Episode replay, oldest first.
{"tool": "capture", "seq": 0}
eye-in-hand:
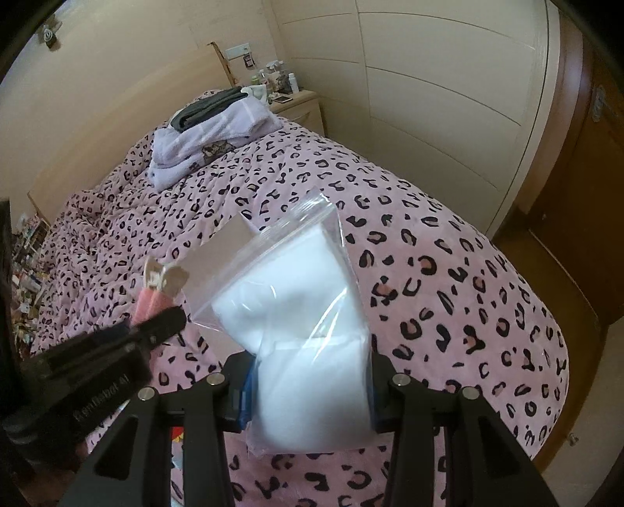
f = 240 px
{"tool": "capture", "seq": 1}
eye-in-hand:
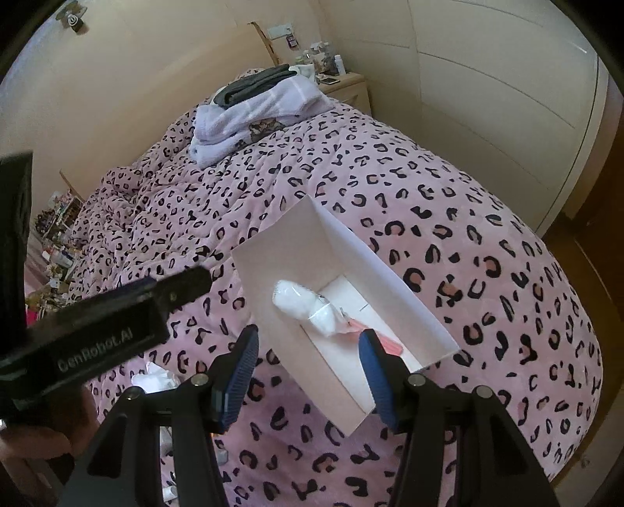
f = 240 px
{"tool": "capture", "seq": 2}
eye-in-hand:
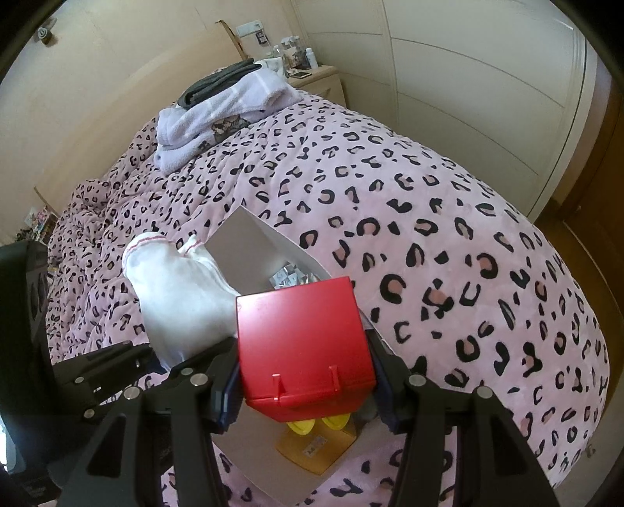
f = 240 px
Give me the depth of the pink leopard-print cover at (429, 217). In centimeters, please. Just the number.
31.9

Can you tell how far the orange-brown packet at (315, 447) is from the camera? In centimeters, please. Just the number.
14.4

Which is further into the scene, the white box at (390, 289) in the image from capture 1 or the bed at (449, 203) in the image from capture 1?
bed

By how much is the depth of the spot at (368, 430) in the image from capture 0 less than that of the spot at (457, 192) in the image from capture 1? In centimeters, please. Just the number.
32.3

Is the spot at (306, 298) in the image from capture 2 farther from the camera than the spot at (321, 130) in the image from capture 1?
No.

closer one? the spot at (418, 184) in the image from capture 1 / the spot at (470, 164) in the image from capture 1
spot at (418, 184) in the image from capture 1

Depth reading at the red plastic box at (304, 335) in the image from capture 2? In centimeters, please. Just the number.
9.3

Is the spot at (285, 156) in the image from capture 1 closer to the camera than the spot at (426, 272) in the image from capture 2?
No.

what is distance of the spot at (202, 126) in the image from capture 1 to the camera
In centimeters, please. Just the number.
64.4

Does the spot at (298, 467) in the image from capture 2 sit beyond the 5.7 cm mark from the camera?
Yes.

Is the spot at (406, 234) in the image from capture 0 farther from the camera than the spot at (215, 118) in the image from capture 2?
No.

